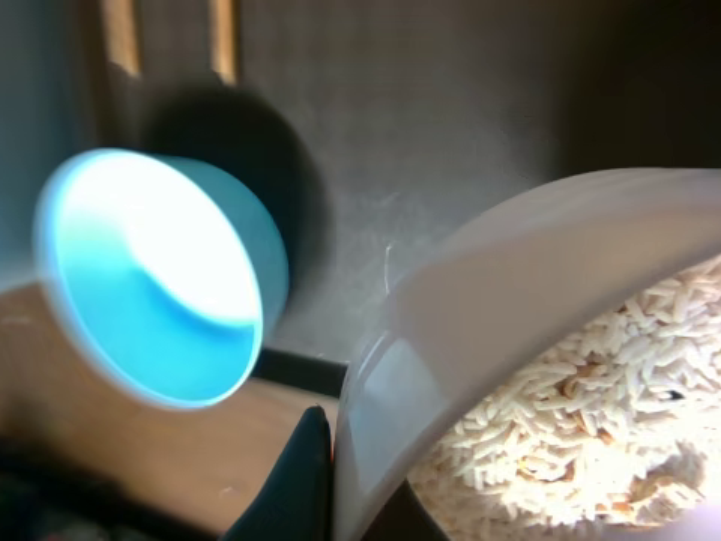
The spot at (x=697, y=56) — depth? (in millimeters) That's 156 mm.
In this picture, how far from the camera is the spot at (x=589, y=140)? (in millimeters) 174 mm.
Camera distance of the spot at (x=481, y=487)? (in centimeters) The depth is 12.1 cm.
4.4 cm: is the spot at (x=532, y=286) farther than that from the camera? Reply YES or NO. YES.
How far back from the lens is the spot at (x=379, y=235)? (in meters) That's 0.212 m.
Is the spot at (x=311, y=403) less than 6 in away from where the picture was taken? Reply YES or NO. NO.
